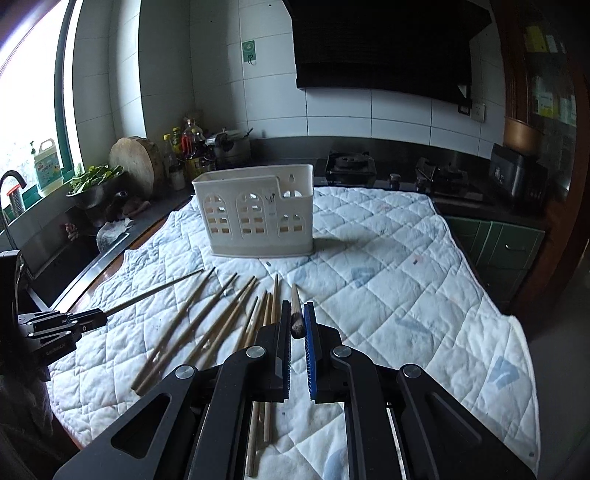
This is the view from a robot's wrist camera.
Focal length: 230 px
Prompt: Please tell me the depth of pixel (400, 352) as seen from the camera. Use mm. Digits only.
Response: 223

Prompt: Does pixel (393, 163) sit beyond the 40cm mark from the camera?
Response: Yes.

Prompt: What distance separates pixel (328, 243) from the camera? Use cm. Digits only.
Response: 41.5

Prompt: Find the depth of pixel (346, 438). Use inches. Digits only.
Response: 6.0

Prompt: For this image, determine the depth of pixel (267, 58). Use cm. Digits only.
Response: 84.3

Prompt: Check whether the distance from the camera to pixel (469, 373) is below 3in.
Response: No.

